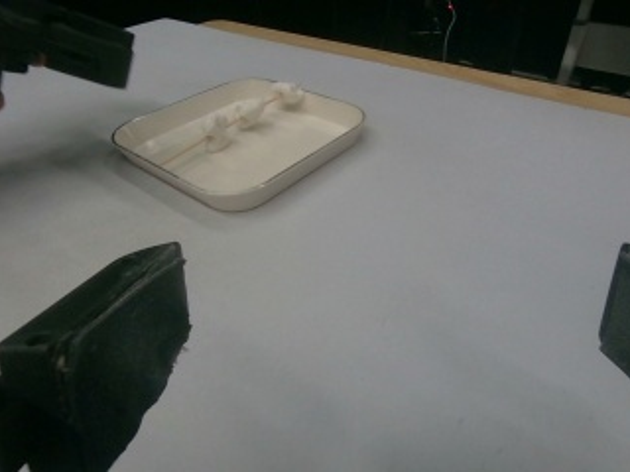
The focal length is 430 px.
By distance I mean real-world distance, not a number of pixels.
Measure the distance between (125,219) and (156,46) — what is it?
0.364 metres

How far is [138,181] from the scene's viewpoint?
310mm

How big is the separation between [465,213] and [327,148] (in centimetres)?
10.4

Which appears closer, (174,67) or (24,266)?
(24,266)

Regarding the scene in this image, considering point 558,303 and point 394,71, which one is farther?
point 394,71

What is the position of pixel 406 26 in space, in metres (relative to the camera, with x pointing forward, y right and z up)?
(1.605, 0.352, 0.801)

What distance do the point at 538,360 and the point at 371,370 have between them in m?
0.074

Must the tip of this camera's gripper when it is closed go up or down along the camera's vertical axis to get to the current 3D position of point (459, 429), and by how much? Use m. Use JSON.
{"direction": "down", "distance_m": 0.067}

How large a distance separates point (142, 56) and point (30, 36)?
294 mm

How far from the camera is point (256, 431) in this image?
0.550 ft

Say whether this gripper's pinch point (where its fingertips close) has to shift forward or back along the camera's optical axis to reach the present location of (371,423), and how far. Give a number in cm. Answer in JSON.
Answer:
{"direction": "forward", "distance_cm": 5.5}

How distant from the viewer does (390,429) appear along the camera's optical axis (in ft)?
0.536

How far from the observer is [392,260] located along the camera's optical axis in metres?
0.233

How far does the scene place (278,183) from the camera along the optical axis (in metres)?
0.275

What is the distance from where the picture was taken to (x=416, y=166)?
30.4 cm

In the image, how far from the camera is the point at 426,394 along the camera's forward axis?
0.173m

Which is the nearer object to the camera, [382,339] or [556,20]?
[382,339]

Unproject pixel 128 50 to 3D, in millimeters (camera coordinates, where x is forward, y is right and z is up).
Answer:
(282, -118, 119)

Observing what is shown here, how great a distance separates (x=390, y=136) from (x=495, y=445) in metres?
0.244

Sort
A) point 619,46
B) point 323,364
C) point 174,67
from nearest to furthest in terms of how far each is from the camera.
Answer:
point 323,364 → point 174,67 → point 619,46

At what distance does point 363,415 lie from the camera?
0.553 feet

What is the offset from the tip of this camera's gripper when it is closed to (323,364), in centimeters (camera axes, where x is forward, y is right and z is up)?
(7.6, -1.4, -4.8)

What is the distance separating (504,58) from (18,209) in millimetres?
1743

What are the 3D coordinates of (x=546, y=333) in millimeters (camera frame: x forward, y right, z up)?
(189, 107, -45)

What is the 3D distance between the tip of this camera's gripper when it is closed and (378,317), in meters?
0.099

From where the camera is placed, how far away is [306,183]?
11.60 inches

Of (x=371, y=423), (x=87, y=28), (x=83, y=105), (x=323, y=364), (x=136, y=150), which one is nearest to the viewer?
(x=371, y=423)
